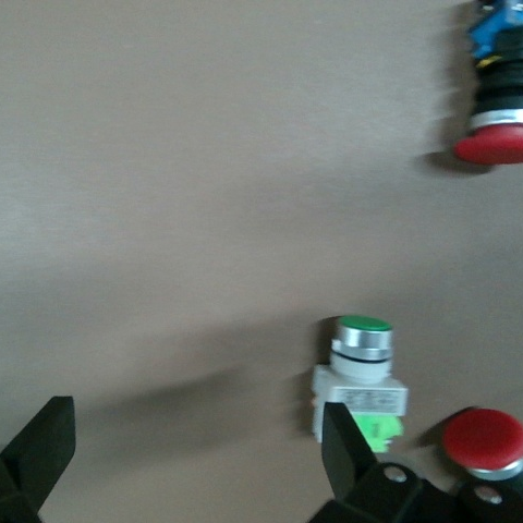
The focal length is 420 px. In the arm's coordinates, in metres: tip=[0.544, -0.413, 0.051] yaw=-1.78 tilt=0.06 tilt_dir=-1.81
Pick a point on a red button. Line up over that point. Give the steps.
Red button: pixel (485, 438)
Where the gripper would land: (199, 378)
Gap right in the image ≈ 0.144 m
Gap up in the image ≈ -0.033 m
Image right, in the arm's axes = (cos(yaw), sin(yaw)) = (cos(-1.78), sin(-1.78)) = (-0.208, -0.978)
Image up, in the arm's axes = (-sin(yaw), cos(yaw)) = (0.978, -0.208)
Move = gap right × image right + gap up × image up = 0.144 × (-0.208, -0.978) + (-0.033) × (0.978, -0.208) = (-0.062, -0.134) m
New position = tip + move = (0.544, -0.413) + (-0.062, -0.134) = (0.482, -0.547) m
Distance to move = √((-0.062)² + (-0.134)²) = 0.148 m
Lined up already (within 0.02 m)? 0.148 ≥ 0.02, so no
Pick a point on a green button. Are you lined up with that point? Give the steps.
Green button: pixel (354, 321)
Where the gripper would land: (199, 378)
Gap right in the image ≈ 0.074 m
Gap up in the image ≈ 0.031 m
Image right, in the arm's axes = (cos(yaw), sin(yaw)) = (cos(-1.78), sin(-1.78)) = (-0.208, -0.978)
Image up, in the arm's axes = (-sin(yaw), cos(yaw)) = (0.978, -0.208)
Move = gap right × image right + gap up × image up = 0.074 × (-0.208, -0.978) + 0.031 × (0.978, -0.208) = (0.015, -0.079) m
New position = tip + move = (0.544, -0.413) + (0.015, -0.079) = (0.559, -0.492) m
Distance to move = √(0.015² + (-0.079)²) = 0.080 m
Lined up (within 0.02 m)? 0.080 ≥ 0.02, so no
